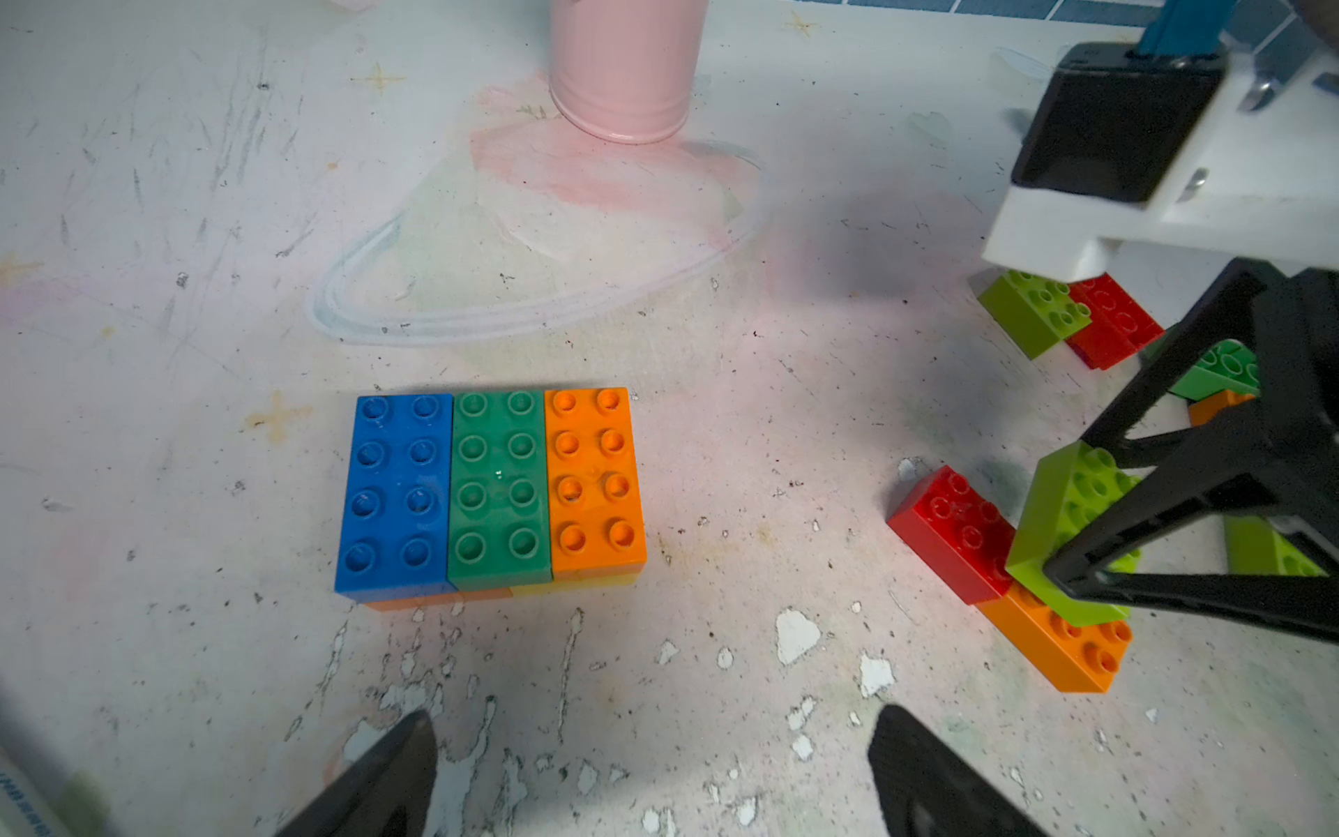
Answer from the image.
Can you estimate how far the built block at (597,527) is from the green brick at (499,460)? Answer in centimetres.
about 4.1 cm
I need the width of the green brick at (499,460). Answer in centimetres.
about 3.0 cm
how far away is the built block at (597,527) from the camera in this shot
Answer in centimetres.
about 16.0 cm
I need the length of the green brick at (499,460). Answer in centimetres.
about 6.5 cm
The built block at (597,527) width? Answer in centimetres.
about 3.1 cm
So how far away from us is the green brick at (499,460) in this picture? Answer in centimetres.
about 16.4 cm
